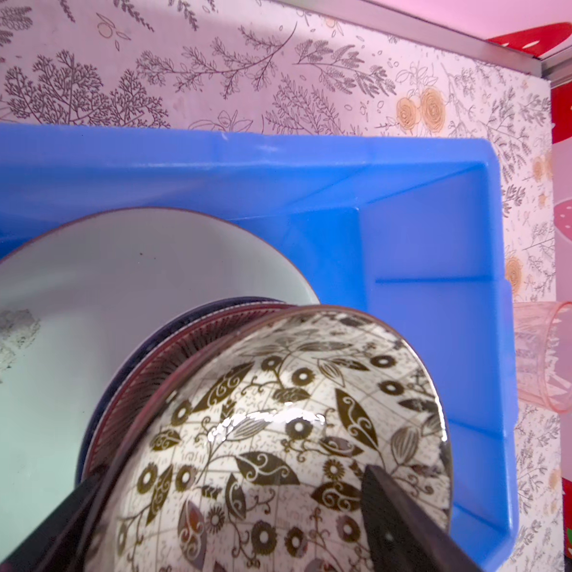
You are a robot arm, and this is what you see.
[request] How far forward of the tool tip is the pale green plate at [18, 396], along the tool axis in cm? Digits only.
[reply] 4.4
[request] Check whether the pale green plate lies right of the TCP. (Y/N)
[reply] N.
